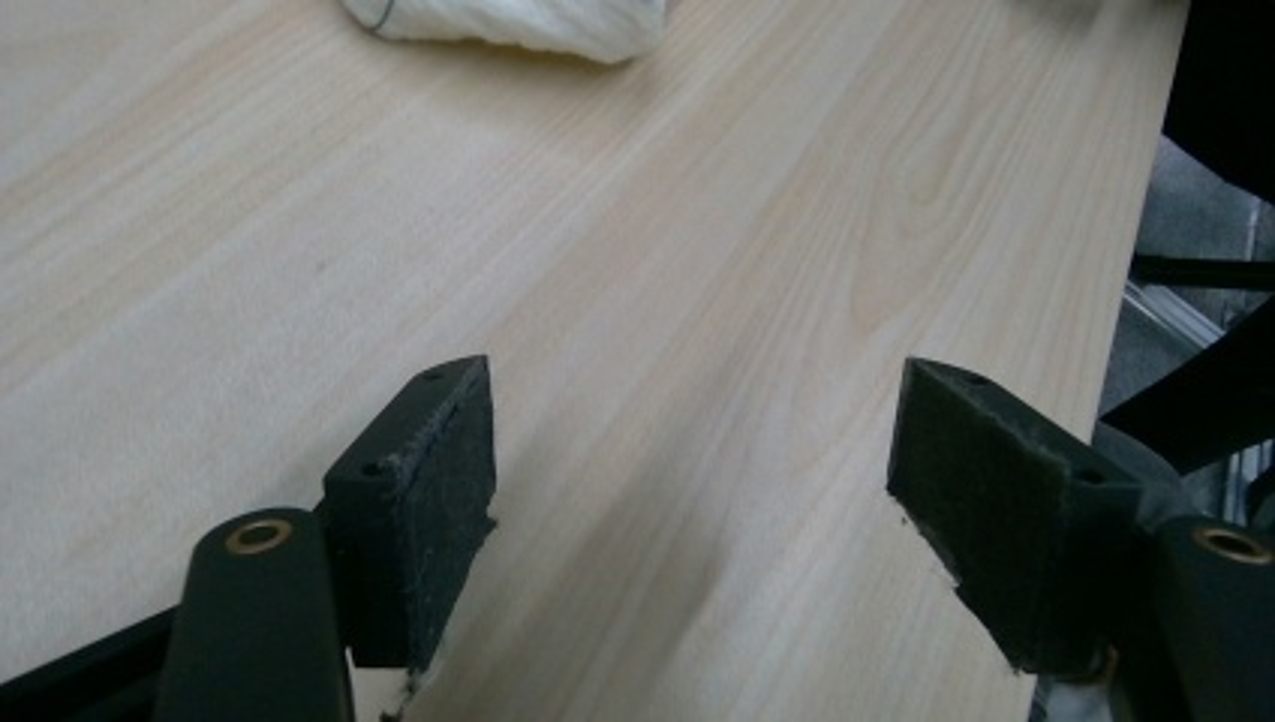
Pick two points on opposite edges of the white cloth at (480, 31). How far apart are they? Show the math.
Real size ≈ 6.7 cm
Edge pixels: (374, 31), (663, 31)
Size in pixels = 663 - 374 = 289 px
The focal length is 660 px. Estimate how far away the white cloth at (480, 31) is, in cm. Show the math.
Depth = focal length · real size / size in pixels = 660 · 6.7 / 289 = 15.3 cm
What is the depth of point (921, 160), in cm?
19.7
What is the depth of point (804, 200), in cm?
17.5
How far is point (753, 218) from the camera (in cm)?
16.7
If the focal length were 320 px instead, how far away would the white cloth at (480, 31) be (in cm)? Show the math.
Depth = focal length · real size / size in pixels = 320 · 6.7 / 289 = 7.4 cm
